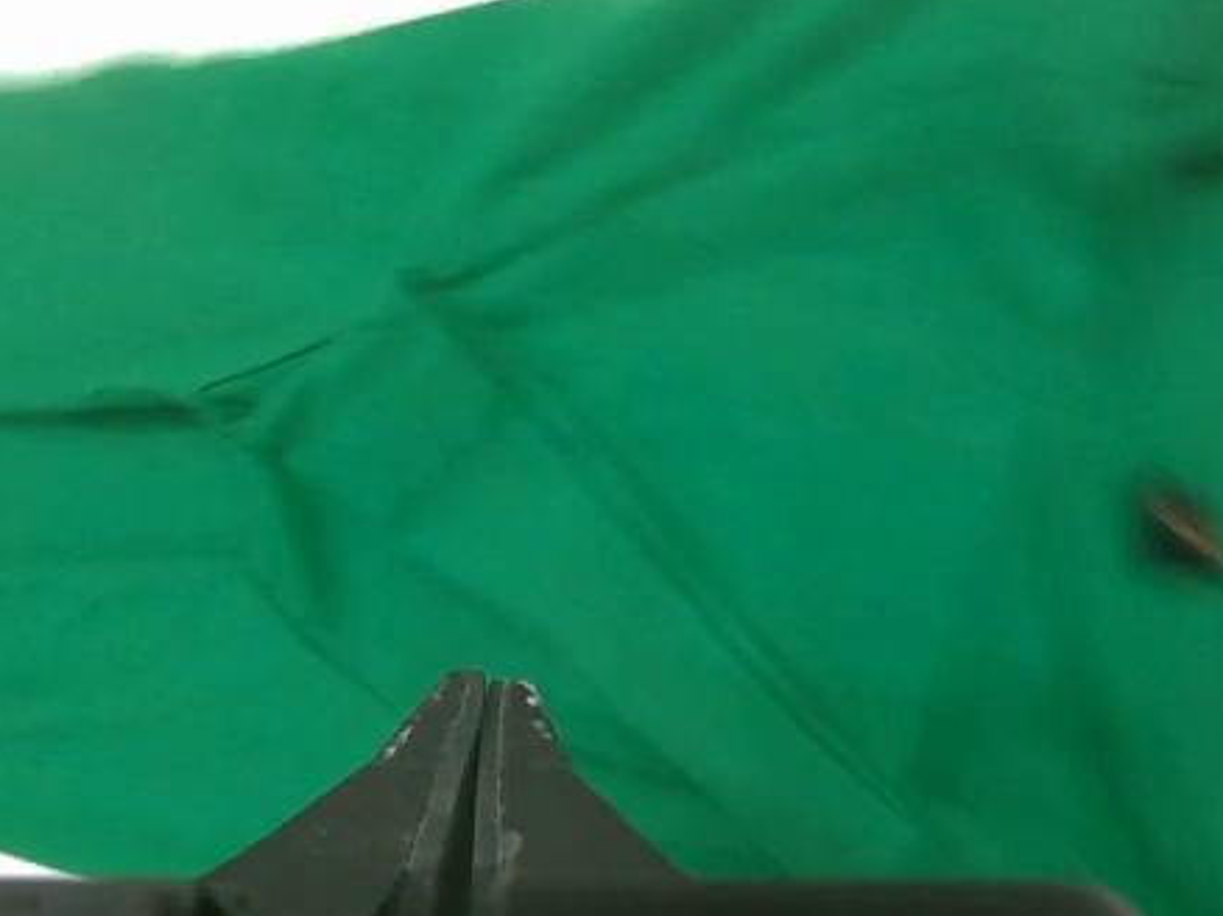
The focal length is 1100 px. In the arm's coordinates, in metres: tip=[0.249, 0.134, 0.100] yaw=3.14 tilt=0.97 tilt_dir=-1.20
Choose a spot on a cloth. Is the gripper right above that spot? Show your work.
Cloth: pixel (710, 350)
Going straight down, the gripper lands at: (699, 667)
Offset right in the picture ≈ 0.002 m
Offset up in the picture ≈ 0.064 m
Picture right, in the arm's axes = (cos(yaw), sin(yaw)) = (cos(3.14), sin(3.14)) = (-1.000, 0.002)
Picture up, in the arm's axes = (-sin(yaw), cos(yaw)) = (-0.002, -1.000)
Move = offset right · picture right + offset up · picture up = 0.002 · (-1.000, 0.002) + 0.064 · (-0.002, -1.000) = (-0.002, -0.064) m
Target = tip + move = (0.249, 0.134) + (-0.002, -0.064) = (0.247, 0.070) m
Distance to move = √((-0.002)² + (-0.064)²) = 0.064 m
Lined up (within 0.02 m)? 0.064 ≥ 0.02, so no
